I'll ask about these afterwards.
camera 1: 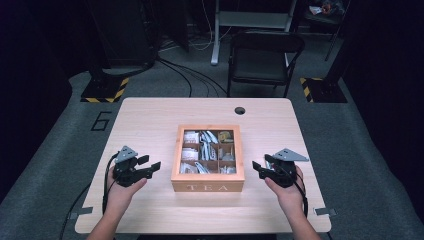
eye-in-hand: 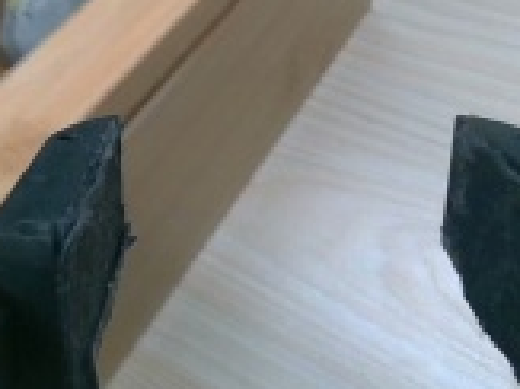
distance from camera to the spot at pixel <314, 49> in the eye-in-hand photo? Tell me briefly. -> Looks like 246 mm.
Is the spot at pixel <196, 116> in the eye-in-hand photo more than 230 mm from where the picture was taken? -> no
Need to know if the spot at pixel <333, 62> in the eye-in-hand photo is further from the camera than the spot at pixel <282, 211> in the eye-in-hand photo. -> yes
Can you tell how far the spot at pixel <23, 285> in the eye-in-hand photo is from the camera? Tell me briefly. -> Depth: 70 mm.
